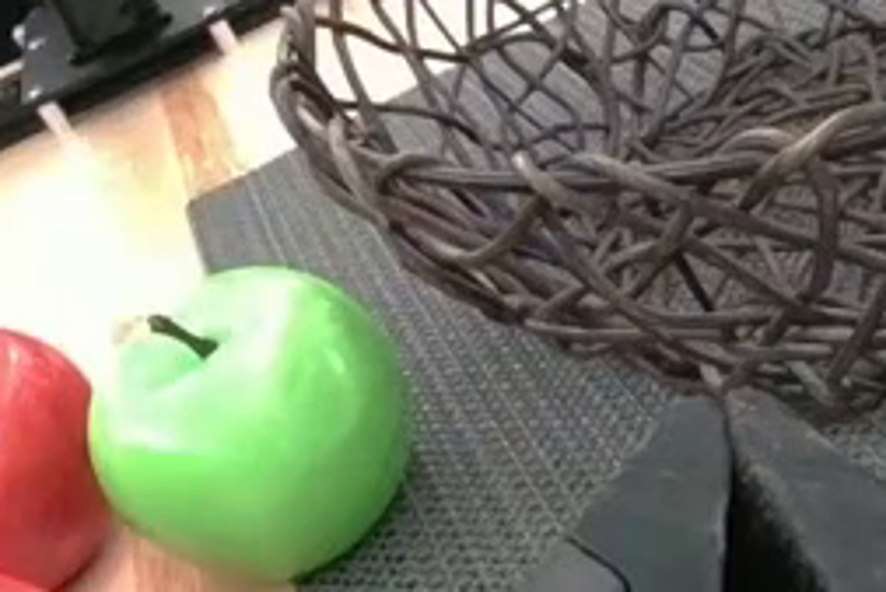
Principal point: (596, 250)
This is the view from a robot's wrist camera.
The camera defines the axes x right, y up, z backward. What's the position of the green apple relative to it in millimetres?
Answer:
(-85, -37, -270)
